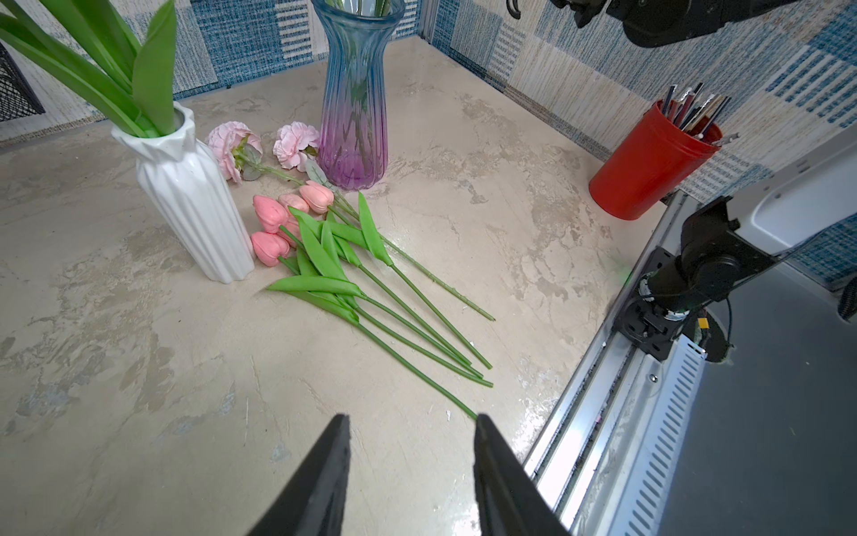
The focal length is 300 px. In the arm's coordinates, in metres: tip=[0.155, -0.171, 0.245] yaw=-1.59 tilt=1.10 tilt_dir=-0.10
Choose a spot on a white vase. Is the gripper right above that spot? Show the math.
White vase: pixel (180, 177)
Spot straight below the gripper: (376, 469)
Error right in the image: about -0.173 m
Error up in the image: about 0.171 m
Image right, in the arm's axes = (cos(yaw), sin(yaw)) = (cos(-1.59), sin(-1.59)) = (-0.019, -1.000)
Image up, in the arm's axes = (-sin(yaw), cos(yaw)) = (1.000, -0.019)
Move = error right * image right + error up * image up = -0.173 * (-0.019, -1.000) + 0.171 * (1.000, -0.019) = (0.174, 0.170) m
Target = tip + move = (0.155, -0.171) + (0.174, 0.170) = (0.329, -0.001) m
Distance to move = sqrt(0.174^2 + 0.170^2) = 0.243 m
Lined up (within 0.02 m)? 0.243 >= 0.02, so no
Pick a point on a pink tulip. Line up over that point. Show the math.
Pink tulip: pixel (269, 246)
Spot straight below the gripper: (376, 469)
Error right in the image: about -0.142 m
Error up in the image: about 0.201 m
Image right, in the arm's axes = (cos(yaw), sin(yaw)) = (cos(-1.59), sin(-1.59)) = (-0.019, -1.000)
Image up, in the arm's axes = (-sin(yaw), cos(yaw)) = (1.000, -0.019)
Move = error right * image right + error up * image up = -0.142 * (-0.019, -1.000) + 0.201 * (1.000, -0.019) = (0.204, 0.138) m
Target = tip + move = (0.155, -0.171) + (0.204, 0.138) = (0.359, -0.033) m
Distance to move = sqrt(0.204^2 + 0.138^2) = 0.246 m
Lined up before moving (within 0.02 m)? 0.246 >= 0.02, so no
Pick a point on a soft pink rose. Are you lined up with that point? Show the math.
Soft pink rose: pixel (299, 136)
Spot straight below the gripper: (376, 469)
Error right in the image: about -0.145 m
Error up in the image: about 0.383 m
Image right, in the arm's axes = (cos(yaw), sin(yaw)) = (cos(-1.59), sin(-1.59)) = (-0.019, -1.000)
Image up, in the arm's axes = (-sin(yaw), cos(yaw)) = (1.000, -0.019)
Move = error right * image right + error up * image up = -0.145 * (-0.019, -1.000) + 0.383 * (1.000, -0.019) = (0.386, 0.138) m
Target = tip + move = (0.155, -0.171) + (0.386, 0.138) = (0.541, -0.033) m
Distance to move = sqrt(0.386^2 + 0.138^2) = 0.410 m
Lined up (within 0.02 m)? 0.410 >= 0.02, so no
